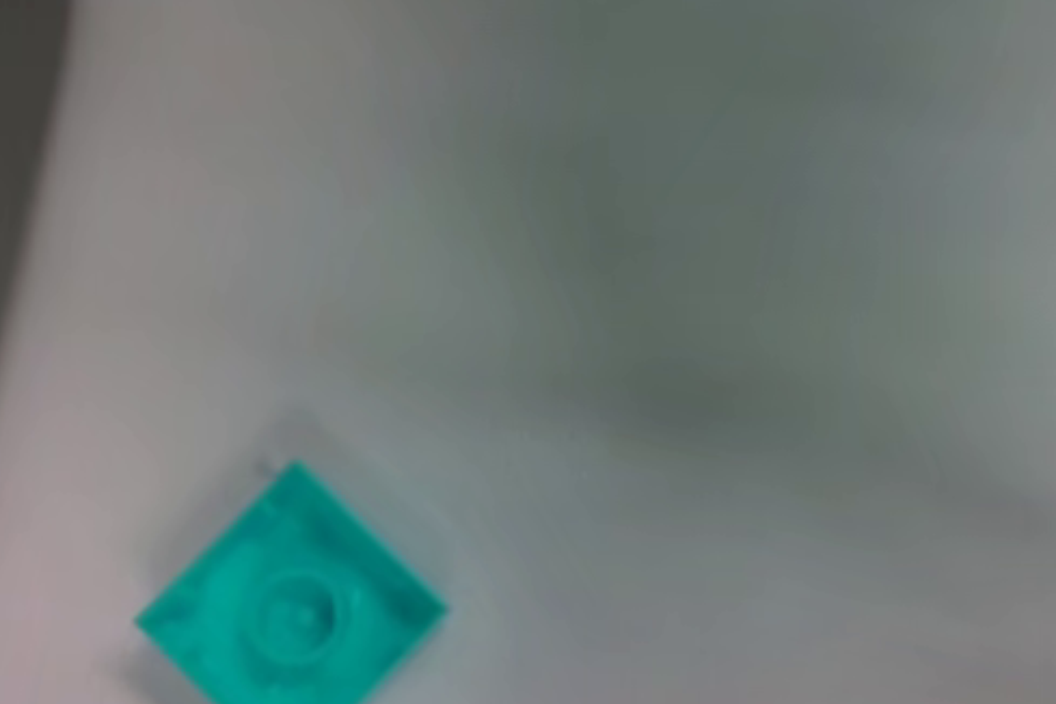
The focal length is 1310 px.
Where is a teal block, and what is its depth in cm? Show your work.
Pixel: (290, 620)
Edge pixels: (212, 698), (372, 538)
Size in the image = √((372 − 212)² + (698 − 538)²) = 226 px
Real size ≈ 3.2 cm
Distance = focal length × real size ÷ size in the image = 1310 × 3.2 ÷ 226 = 18.5 cm
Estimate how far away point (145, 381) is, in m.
0.207
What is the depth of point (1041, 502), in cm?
20.4
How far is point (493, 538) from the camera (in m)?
0.202
